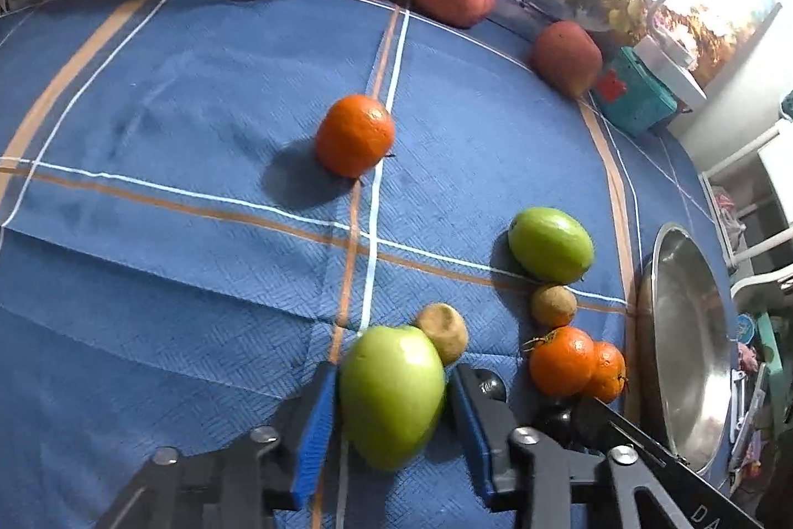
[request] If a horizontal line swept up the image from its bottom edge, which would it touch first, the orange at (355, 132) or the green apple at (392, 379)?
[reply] The green apple
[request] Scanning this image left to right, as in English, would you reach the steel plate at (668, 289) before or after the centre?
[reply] After
